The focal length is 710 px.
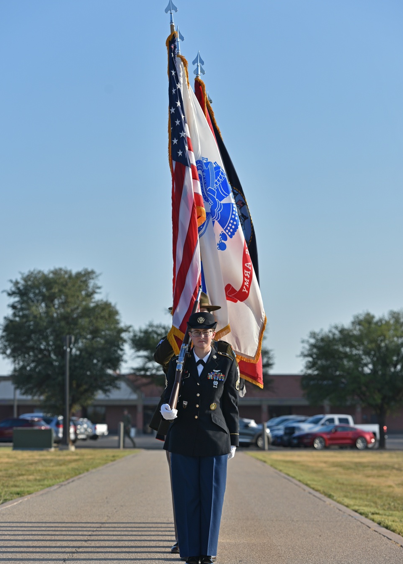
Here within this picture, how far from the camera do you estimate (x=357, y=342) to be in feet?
132

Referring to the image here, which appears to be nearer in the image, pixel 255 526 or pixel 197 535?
pixel 197 535

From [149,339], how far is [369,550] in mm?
43286

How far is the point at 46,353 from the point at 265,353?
16.9 meters

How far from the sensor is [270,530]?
7882mm

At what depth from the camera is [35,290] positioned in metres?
44.2

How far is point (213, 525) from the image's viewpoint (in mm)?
5724

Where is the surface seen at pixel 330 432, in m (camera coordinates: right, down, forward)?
(6.55, 7.66, 35.98)

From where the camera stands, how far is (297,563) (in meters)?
5.95

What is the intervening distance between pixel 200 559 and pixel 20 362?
3952cm

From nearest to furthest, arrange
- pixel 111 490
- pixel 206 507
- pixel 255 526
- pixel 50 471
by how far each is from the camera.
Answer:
pixel 206 507
pixel 255 526
pixel 111 490
pixel 50 471

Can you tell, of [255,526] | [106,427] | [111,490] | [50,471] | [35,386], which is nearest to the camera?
[255,526]

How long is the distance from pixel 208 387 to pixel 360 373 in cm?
3456

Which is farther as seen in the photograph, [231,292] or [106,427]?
[106,427]

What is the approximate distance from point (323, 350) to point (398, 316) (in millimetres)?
5158

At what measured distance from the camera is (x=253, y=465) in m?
19.1

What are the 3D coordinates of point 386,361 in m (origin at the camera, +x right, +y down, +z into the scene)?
(10.36, 4.48, 39.55)

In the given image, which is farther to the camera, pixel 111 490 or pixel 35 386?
pixel 35 386

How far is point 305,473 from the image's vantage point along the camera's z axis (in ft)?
58.3

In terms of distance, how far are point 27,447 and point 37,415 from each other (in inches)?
765

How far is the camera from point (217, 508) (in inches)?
227

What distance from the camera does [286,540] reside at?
7.20 metres

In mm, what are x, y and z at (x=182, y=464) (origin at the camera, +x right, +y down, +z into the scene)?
(-159, 1516, 5873)
